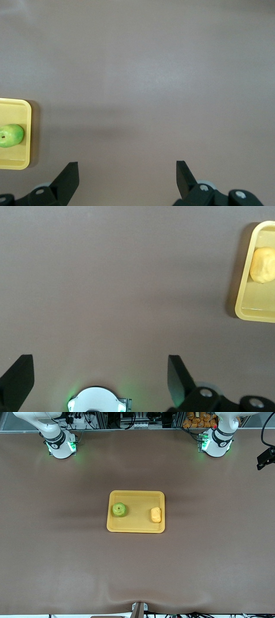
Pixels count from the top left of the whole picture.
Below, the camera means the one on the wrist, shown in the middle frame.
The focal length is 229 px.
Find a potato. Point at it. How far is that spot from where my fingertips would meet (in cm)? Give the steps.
Where the fingertips would meet: at (101, 370), depth ≈ 16.4 cm
Potato: at (265, 264), depth ≈ 56.2 cm
Ahead = object depth − fingertip depth = 56.2 − 16.4 = 39.8 cm
Right of the fingertips ≈ 38.4 cm
Down from the fingertips ≈ -11.0 cm
Straight-line distance = √(ahead² + right² + down²) = √(39.8² + 38.4² + (-11.0)²) = 56.4 cm
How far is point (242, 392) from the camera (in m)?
0.690
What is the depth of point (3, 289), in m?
0.662
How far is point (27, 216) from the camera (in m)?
0.606
